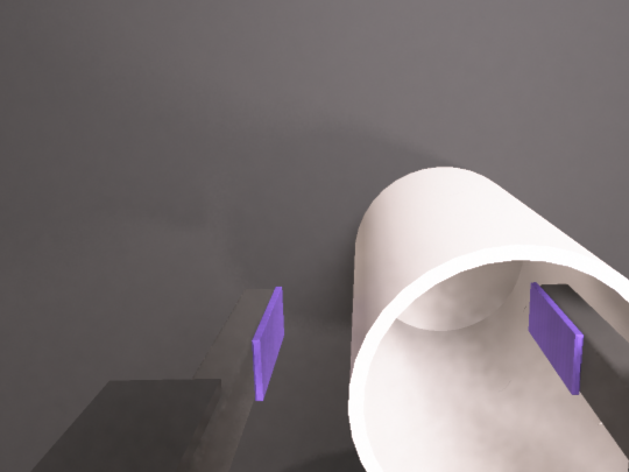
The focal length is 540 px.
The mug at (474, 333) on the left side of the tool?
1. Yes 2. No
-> 2. No
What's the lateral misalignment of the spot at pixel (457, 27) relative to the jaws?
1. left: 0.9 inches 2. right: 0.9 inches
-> 2. right: 0.9 inches
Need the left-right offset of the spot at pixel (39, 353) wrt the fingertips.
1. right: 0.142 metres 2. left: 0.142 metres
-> 2. left: 0.142 metres
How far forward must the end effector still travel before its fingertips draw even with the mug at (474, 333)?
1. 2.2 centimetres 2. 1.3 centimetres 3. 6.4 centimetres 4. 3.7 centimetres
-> 3. 6.4 centimetres
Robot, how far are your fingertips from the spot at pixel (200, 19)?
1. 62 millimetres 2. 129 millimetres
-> 2. 129 millimetres
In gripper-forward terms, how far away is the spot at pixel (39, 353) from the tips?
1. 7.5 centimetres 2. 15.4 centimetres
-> 1. 7.5 centimetres
